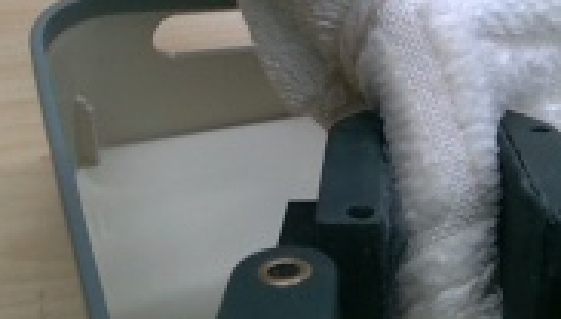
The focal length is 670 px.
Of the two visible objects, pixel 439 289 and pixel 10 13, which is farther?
pixel 10 13

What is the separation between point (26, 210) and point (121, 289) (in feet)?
0.217

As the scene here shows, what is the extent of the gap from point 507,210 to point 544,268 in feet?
0.049

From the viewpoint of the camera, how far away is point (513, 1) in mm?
104

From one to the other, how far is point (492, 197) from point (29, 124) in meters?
0.320

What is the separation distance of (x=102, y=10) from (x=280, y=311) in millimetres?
268

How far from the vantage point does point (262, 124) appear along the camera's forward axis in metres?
0.384

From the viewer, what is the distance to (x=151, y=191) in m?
0.339

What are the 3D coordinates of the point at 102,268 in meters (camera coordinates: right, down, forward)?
(-0.076, 0.047, 0.304)

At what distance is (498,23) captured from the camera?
0.334ft

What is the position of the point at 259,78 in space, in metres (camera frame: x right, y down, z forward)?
(-0.011, -0.044, 0.364)

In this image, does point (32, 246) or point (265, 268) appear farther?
point (32, 246)

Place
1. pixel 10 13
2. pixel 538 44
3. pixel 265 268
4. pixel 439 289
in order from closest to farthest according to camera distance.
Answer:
pixel 265 268 < pixel 439 289 < pixel 538 44 < pixel 10 13

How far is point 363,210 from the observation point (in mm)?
79

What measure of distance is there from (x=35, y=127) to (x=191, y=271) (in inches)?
4.89

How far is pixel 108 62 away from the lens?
323mm

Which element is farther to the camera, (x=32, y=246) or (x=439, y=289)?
(x=32, y=246)

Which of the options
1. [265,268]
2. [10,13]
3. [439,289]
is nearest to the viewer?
[265,268]

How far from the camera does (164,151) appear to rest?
14.14 inches

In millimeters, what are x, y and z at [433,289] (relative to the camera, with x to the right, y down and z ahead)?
(21, 18, 91)

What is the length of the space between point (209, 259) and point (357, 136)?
0.229 metres

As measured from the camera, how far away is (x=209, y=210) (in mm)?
335

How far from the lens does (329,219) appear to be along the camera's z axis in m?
0.076
